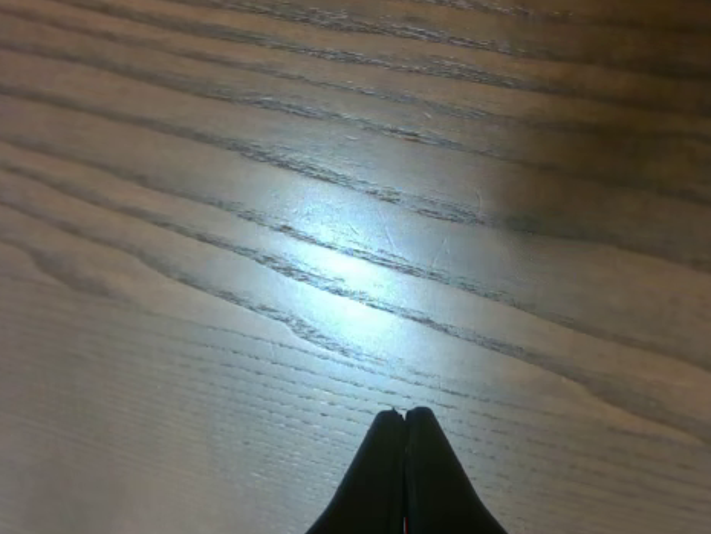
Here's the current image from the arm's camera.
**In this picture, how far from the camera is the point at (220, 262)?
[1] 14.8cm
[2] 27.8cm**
[1] 14.8cm

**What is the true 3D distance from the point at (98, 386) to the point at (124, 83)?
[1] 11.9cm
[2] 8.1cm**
[1] 11.9cm

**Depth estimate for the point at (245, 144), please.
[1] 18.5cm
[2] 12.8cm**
[2] 12.8cm

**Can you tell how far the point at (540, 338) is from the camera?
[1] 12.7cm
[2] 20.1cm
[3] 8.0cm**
[1] 12.7cm

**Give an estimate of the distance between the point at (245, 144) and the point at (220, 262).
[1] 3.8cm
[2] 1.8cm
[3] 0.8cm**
[1] 3.8cm

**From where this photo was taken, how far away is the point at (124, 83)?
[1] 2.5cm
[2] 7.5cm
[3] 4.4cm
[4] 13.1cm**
[4] 13.1cm

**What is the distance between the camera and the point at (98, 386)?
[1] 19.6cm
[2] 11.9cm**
[1] 19.6cm

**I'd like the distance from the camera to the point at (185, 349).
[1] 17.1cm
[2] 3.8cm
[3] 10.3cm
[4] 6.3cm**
[1] 17.1cm

